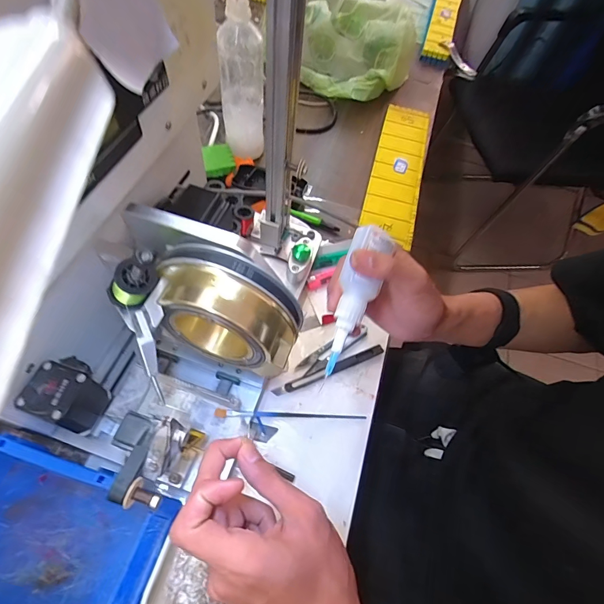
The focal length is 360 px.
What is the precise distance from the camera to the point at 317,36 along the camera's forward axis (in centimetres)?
67.0

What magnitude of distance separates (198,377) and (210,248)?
7.74 inches

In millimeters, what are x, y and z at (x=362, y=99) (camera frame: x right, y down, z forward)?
(108, -363, 656)

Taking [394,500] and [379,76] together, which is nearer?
[394,500]

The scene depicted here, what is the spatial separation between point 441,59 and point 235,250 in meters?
0.743

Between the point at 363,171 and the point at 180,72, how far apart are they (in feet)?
1.314

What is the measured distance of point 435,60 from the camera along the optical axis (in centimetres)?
73.8

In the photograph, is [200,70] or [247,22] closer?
[200,70]

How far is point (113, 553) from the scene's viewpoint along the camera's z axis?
316mm

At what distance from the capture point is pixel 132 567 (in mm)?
288

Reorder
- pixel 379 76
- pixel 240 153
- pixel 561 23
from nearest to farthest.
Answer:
1. pixel 240 153
2. pixel 379 76
3. pixel 561 23

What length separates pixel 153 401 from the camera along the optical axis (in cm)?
36.9

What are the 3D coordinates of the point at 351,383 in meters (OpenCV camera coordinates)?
(0.058, 0.095, 0.424)

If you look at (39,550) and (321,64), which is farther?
(321,64)

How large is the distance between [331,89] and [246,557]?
71.2cm

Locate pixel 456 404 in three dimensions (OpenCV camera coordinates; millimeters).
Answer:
(218, 145, 513)

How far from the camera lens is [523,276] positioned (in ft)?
4.272

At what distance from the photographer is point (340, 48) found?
26.52 inches

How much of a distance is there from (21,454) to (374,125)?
66.8cm

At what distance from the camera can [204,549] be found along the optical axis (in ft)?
0.622

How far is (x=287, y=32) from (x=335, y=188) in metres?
0.312

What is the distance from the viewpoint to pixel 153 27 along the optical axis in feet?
0.794

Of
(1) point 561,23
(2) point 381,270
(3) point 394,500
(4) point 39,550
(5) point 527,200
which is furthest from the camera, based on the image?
(5) point 527,200
